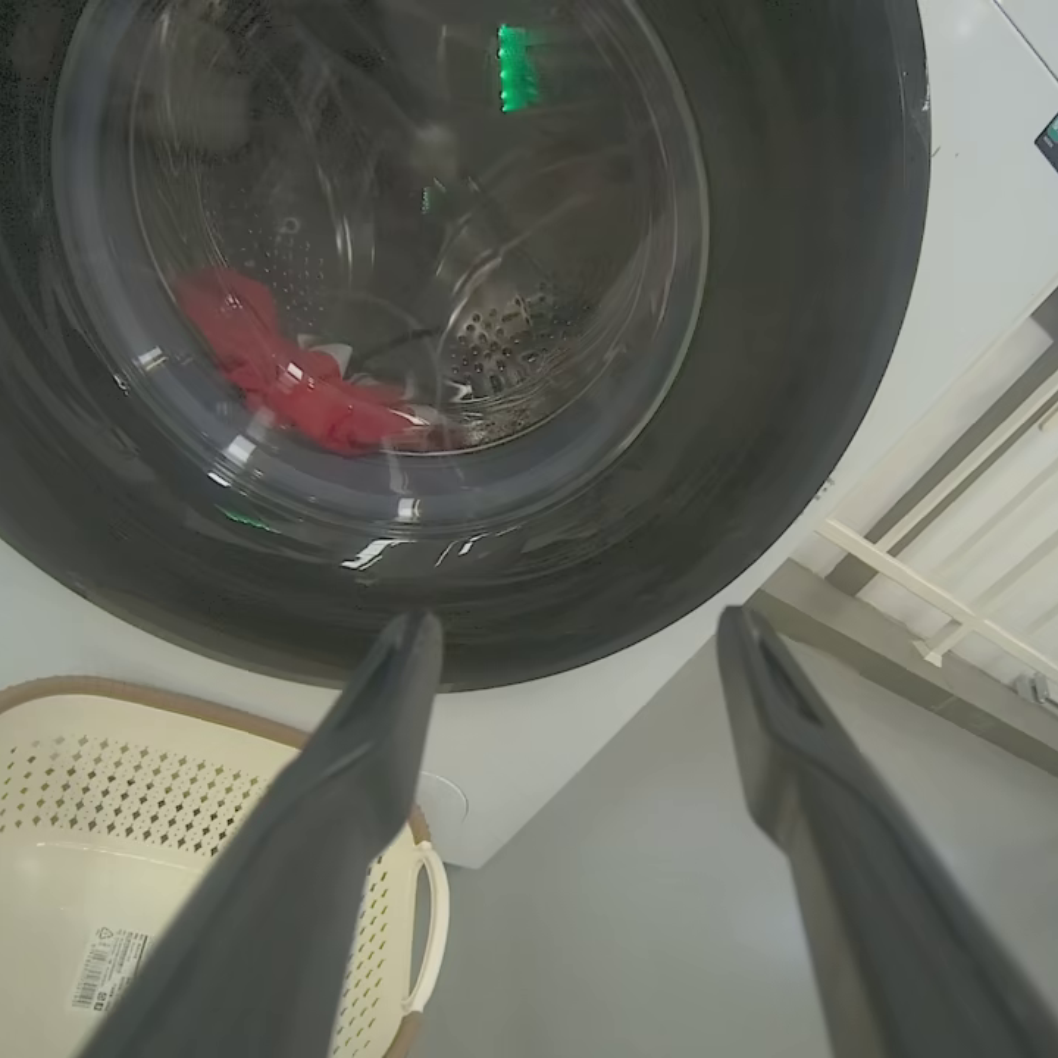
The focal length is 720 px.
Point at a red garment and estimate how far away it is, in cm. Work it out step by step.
Pixel: (351, 416)
Edges: (175, 282), (383, 446)
Span in the image = sqrt((383 - 175)**2 + (446 - 282)**2) = 265 px
Physical span ~ 15.7 cm
Depth = focal length * physical span / span in the image = 720 * 15.7 / 265 = 42.7 cm
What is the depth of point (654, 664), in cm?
52.0
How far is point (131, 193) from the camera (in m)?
0.38
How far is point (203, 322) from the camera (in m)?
0.43
